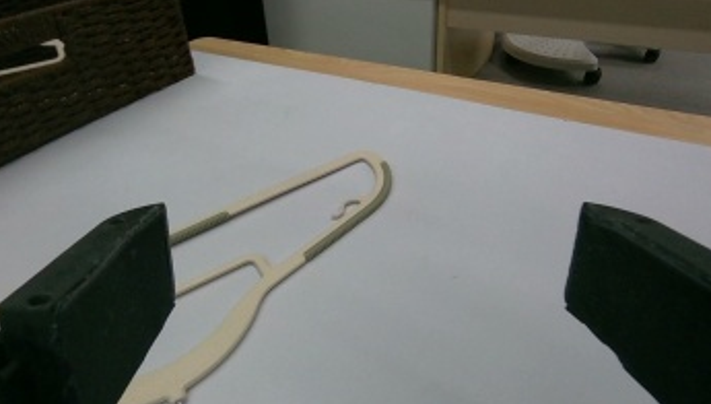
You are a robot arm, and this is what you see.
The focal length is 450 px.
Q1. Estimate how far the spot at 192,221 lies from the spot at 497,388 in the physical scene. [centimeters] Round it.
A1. 23 centimetres.

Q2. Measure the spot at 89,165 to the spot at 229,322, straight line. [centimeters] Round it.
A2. 25 centimetres.

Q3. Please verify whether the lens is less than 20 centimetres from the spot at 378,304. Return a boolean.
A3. False

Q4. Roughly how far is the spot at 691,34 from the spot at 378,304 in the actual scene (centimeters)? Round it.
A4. 133 centimetres.

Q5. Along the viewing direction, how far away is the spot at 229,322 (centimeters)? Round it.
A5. 26 centimetres.

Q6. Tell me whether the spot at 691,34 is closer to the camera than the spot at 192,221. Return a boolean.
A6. False

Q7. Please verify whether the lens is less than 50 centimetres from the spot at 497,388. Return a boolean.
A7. True

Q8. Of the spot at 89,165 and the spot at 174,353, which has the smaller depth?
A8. The spot at 174,353.

